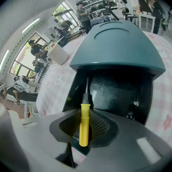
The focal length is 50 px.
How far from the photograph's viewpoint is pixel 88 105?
101mm

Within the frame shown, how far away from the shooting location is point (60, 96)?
0.587 ft

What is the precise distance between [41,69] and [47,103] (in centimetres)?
427.3

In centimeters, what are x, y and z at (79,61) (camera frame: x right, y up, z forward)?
(-1.1, 4.2, 8.2)

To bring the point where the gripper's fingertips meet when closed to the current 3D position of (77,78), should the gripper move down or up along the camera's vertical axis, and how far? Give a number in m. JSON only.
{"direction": "up", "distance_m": 0.066}

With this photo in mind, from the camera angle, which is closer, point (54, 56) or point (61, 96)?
point (61, 96)

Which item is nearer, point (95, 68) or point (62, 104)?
point (95, 68)

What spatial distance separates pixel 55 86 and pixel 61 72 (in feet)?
0.256

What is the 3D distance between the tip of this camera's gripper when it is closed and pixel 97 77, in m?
0.081

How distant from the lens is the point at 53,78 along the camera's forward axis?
0.253m

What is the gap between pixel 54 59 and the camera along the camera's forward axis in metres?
0.214

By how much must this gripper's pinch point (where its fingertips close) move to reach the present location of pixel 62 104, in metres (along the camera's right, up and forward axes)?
(-0.074, -0.015, 0.054)

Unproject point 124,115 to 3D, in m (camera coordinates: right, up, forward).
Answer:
(0.071, -0.055, 0.075)

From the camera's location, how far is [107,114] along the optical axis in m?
0.080

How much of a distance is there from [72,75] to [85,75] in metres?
0.082

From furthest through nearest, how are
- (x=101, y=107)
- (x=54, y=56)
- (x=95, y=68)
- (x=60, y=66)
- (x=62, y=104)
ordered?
(x=60, y=66) > (x=54, y=56) > (x=62, y=104) > (x=101, y=107) > (x=95, y=68)

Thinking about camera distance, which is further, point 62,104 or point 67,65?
point 67,65

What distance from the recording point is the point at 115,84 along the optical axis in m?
0.099

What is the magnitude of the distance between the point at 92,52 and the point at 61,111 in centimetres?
19.2

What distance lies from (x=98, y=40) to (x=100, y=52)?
0.043 metres

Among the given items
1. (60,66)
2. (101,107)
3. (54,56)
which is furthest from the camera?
(60,66)

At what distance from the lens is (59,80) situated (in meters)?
0.217

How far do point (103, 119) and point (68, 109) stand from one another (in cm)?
7.0

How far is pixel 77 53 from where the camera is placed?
3.71 inches

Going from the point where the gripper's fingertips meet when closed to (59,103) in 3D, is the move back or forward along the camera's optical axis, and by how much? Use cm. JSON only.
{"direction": "forward", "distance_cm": 6.2}

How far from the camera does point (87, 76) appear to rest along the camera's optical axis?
0.127 meters

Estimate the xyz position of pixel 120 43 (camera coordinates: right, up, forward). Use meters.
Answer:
(0.055, 0.068, 0.057)
